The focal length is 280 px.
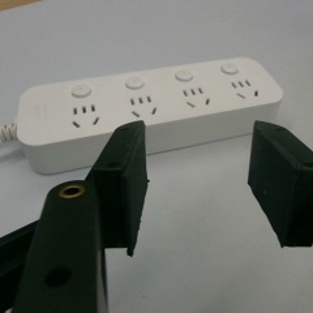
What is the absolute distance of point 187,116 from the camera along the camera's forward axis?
0.20 metres

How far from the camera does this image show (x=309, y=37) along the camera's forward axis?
1.133ft

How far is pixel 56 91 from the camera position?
225 millimetres

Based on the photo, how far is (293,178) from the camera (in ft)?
0.25

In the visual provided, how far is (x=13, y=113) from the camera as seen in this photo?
0.26 m

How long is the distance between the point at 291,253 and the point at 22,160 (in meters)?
0.20

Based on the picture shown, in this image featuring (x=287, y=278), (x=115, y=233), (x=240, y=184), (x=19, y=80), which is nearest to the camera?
(x=115, y=233)

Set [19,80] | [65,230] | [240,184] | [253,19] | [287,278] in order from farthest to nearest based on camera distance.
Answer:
[253,19] → [19,80] → [240,184] → [287,278] → [65,230]

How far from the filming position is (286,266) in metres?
0.16

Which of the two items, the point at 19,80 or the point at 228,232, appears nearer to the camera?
the point at 228,232

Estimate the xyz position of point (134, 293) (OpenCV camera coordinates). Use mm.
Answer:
(-11, 75, 154)

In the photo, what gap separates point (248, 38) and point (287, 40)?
0.159 feet

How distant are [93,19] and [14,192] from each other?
277mm

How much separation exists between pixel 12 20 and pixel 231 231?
0.39 metres

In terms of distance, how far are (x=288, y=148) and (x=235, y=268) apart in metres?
0.10

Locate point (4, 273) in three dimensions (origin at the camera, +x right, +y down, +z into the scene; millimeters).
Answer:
(-36, 28, 70)

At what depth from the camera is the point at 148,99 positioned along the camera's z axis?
0.22 meters

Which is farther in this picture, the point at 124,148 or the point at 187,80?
the point at 187,80

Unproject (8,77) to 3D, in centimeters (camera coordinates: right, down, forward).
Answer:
(-14.7, -7.9, 29.3)

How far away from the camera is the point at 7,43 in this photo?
0.34 metres

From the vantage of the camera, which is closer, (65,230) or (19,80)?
(65,230)

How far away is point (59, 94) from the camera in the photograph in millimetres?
222

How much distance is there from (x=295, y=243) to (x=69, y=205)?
0.07m
